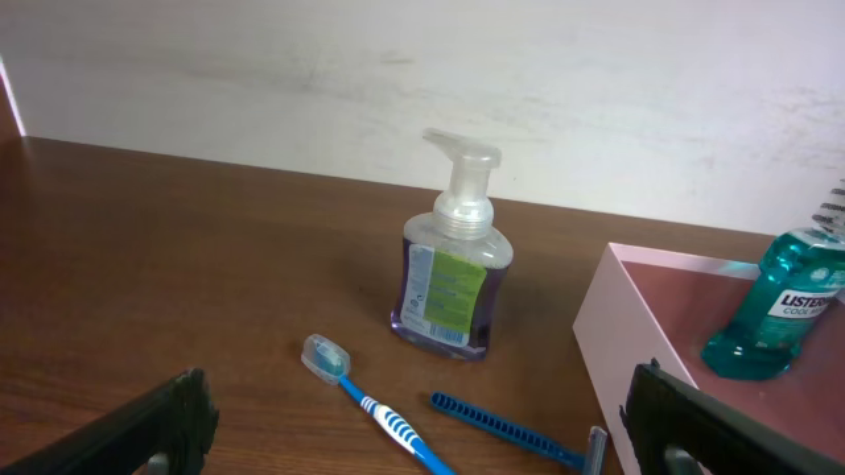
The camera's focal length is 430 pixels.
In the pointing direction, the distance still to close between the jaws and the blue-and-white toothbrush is 0.159 meters.
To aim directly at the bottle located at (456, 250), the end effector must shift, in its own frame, down.
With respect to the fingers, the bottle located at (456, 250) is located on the right.
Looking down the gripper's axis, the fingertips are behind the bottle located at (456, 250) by 0.188 meters.
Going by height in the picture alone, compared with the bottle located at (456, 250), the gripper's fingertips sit lower.
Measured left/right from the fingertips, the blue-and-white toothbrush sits 0.068 meters to the left.
